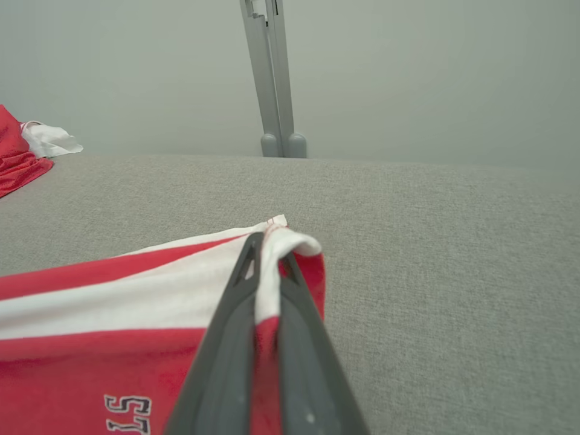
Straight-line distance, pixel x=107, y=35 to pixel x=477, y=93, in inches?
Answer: About 29.0 inches
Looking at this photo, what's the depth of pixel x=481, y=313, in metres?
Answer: About 0.202 metres
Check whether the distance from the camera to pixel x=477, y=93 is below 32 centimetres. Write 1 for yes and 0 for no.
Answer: 0
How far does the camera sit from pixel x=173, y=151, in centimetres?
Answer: About 79.1 centimetres
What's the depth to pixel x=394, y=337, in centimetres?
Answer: About 19.3 centimetres
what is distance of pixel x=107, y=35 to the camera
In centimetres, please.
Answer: About 60.0 centimetres
